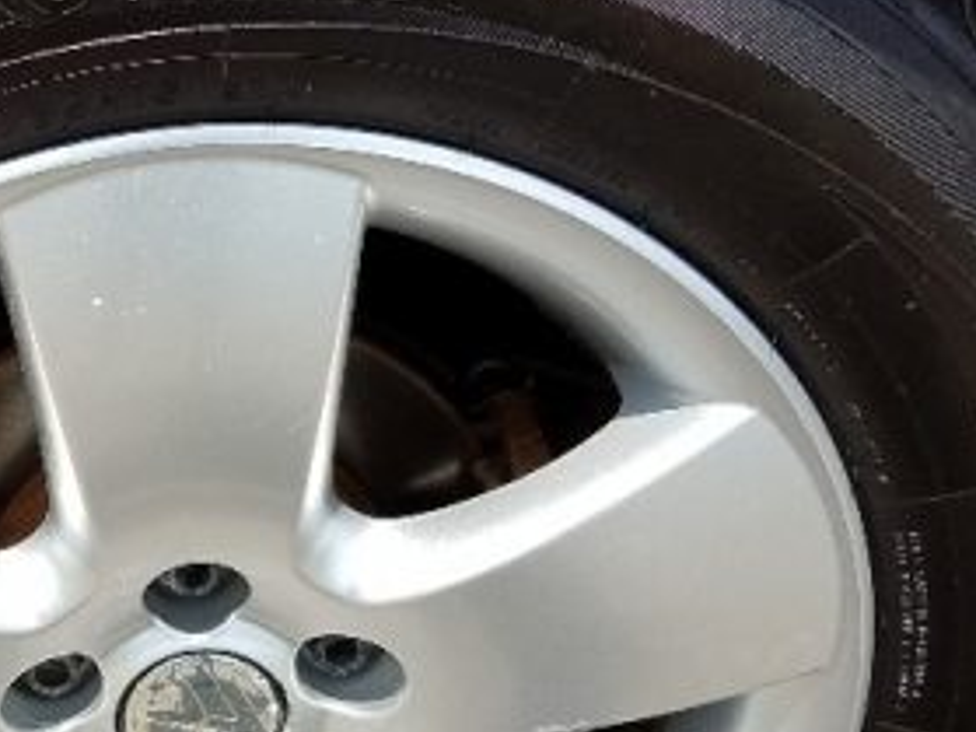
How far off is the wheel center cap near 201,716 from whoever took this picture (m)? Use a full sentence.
Measured from the camera, the wheel center cap near 201,716 is 1.26 metres away.

